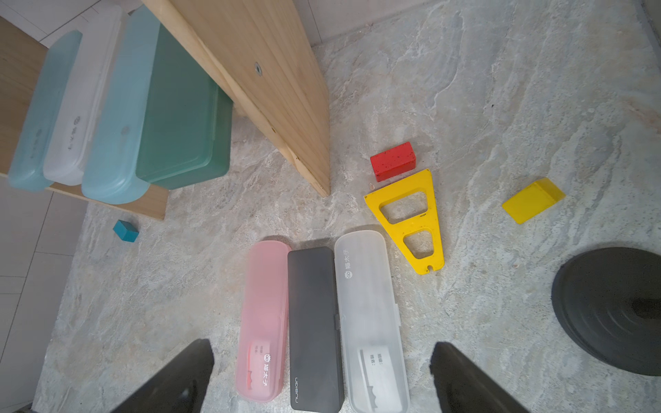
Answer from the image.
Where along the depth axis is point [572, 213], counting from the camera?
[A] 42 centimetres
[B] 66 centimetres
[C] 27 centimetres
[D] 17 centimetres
[C]
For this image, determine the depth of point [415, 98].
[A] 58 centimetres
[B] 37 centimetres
[B]
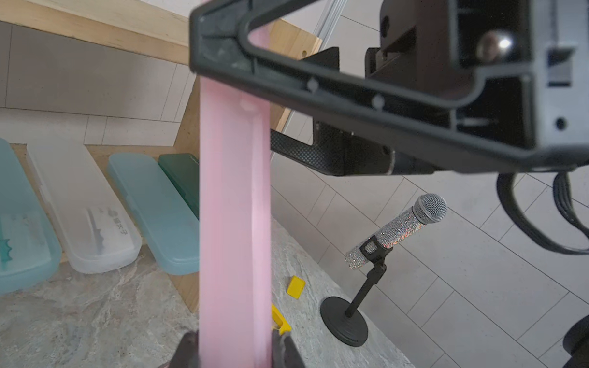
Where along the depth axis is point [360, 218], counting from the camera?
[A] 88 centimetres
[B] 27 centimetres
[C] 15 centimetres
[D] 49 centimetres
[A]
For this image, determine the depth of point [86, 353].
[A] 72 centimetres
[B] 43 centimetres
[B]
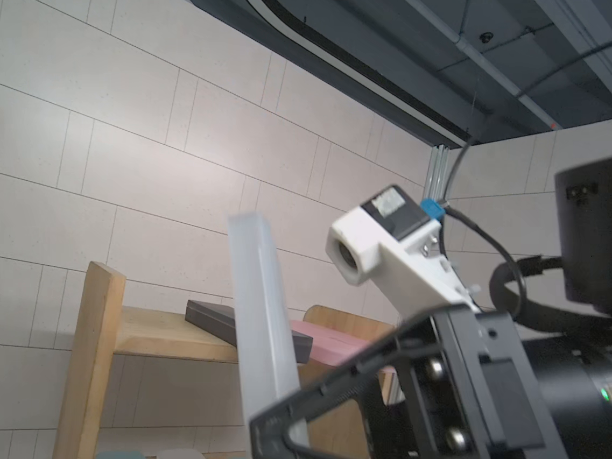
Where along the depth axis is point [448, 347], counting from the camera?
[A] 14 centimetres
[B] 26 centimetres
[A]
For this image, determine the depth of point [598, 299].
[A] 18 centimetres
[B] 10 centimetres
[A]
